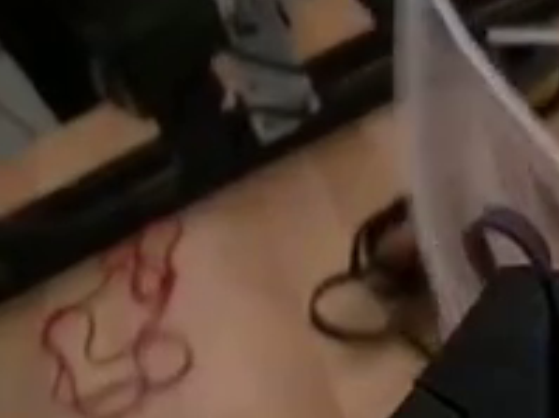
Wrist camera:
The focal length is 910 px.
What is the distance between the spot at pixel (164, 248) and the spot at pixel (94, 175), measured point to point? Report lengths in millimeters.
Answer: 103 mm.
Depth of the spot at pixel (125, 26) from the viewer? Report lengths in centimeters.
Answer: 58.0 cm.
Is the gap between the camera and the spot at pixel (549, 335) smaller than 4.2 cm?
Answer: Nope.
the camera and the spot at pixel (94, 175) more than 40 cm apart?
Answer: Yep.
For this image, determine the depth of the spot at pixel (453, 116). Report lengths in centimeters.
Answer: 14.4 cm.
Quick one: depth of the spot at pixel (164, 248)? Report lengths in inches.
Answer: 26.6 in.
